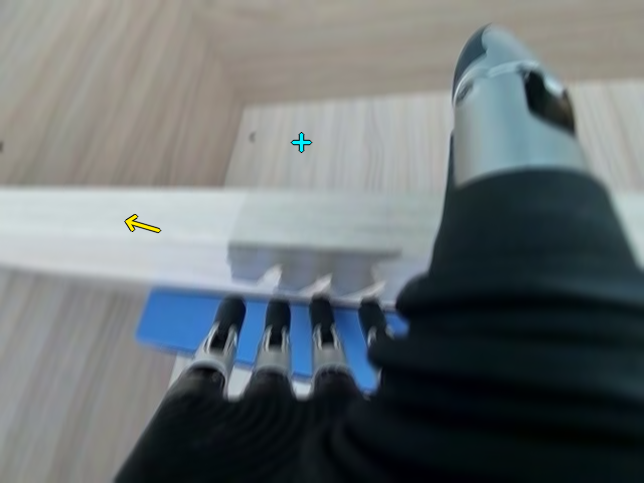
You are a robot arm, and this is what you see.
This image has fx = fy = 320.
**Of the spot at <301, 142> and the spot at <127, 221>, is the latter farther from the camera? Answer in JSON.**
{"answer": false}

